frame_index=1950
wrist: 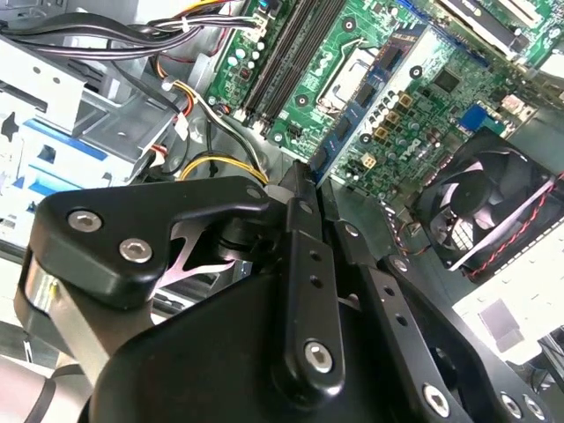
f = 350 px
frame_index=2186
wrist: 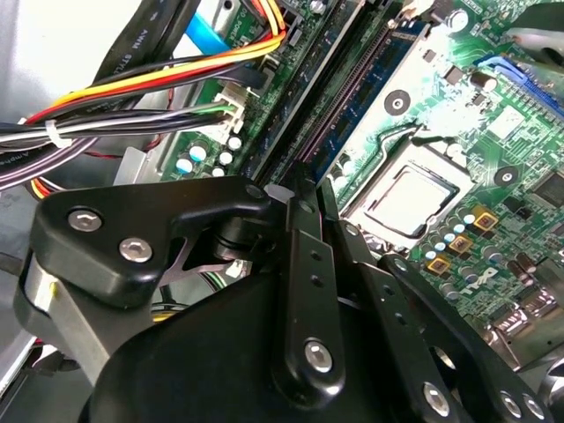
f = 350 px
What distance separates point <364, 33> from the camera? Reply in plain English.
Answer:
Roughly 14.1 centimeters from the viewpoint.
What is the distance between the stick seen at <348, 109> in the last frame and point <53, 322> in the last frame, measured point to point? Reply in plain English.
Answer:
About 13.2 centimeters.
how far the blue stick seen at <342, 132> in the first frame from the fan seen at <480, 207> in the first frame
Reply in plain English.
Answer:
About 16.0 centimeters, straight-line.
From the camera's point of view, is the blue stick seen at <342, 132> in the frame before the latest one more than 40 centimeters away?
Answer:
no
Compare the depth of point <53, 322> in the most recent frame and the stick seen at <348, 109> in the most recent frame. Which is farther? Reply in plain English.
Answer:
That would be the stick seen at <348, 109> in the most recent frame.
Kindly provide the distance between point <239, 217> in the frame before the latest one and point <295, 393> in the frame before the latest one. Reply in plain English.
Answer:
Around 5.8 centimeters.
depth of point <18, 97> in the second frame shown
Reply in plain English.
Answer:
It's roughly 17.5 centimeters from the lens.
